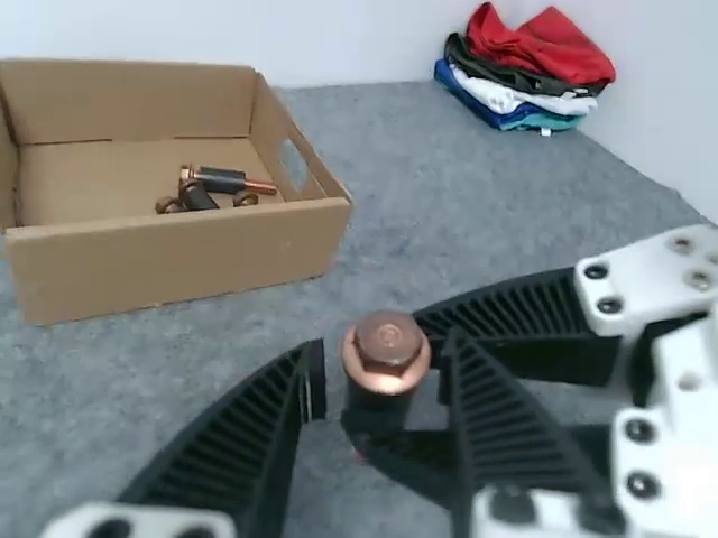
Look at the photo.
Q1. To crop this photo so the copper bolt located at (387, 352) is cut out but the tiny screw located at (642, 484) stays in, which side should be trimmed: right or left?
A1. left

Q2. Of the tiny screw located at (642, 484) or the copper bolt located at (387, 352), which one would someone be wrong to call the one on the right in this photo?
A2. the copper bolt

